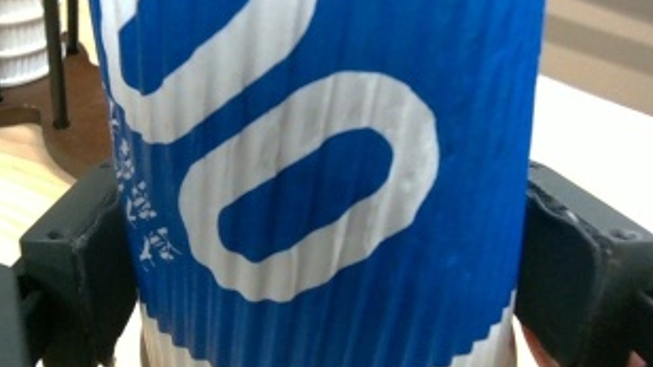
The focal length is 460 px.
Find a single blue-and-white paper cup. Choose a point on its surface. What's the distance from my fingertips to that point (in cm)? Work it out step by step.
Where the fingertips would meet: pixel (312, 181), depth: about 11.2 cm
Single blue-and-white paper cup: pixel (316, 145), depth: about 4.9 cm
Forward = object depth - fingertip depth = 4.9 - 11.2 = -6.3 cm
Right of the fingertips: about -0.4 cm
Down from the fingertips: about -0.8 cm
Distance = sqrt(forward^2 + right^2 + down^2) = sqrt((-6.3)^2 + (-0.4)^2 + (-0.8)^2) = 6.4 cm
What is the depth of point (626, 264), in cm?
6.4
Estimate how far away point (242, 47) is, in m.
0.046
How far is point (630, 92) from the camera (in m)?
1.404
